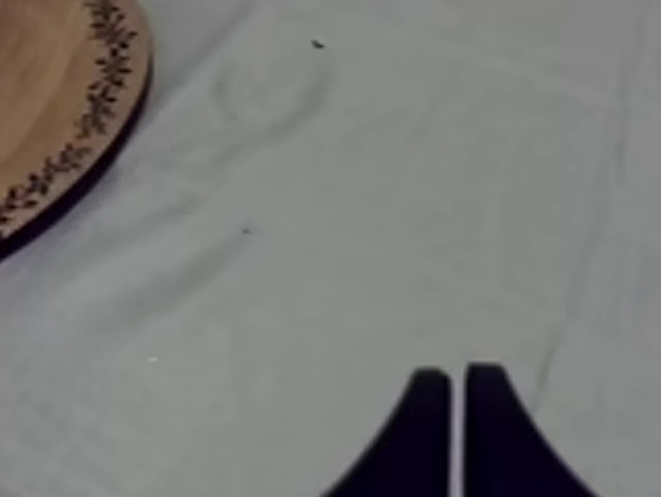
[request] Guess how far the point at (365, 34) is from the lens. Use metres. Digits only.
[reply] 0.440
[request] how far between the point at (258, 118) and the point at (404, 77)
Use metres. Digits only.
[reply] 0.085
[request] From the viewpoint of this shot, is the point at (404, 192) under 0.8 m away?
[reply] Yes.
